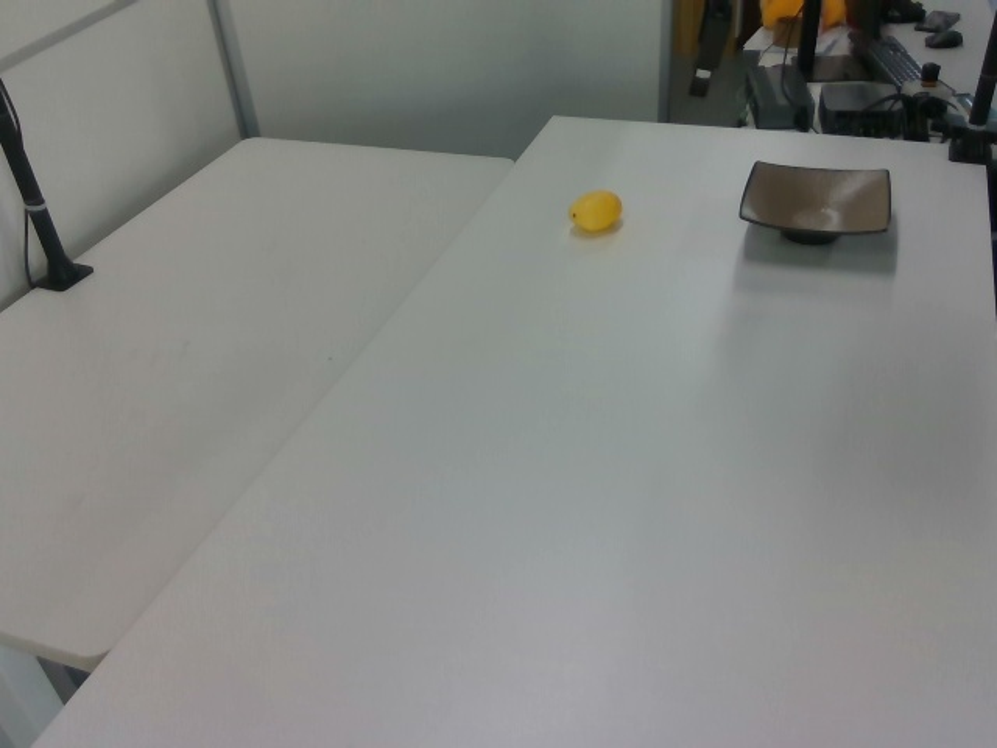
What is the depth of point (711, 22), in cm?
109.1
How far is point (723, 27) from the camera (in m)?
1.091
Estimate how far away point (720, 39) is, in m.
1.098
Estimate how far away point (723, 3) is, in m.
1.104
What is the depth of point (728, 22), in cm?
108.8
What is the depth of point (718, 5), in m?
1.106
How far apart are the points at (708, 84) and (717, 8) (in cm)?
8.8
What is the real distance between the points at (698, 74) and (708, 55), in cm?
10.1
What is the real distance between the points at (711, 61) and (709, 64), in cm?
0.4
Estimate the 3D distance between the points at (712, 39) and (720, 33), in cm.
1.1
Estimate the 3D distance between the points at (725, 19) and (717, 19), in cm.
0.9
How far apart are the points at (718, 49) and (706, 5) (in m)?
0.085
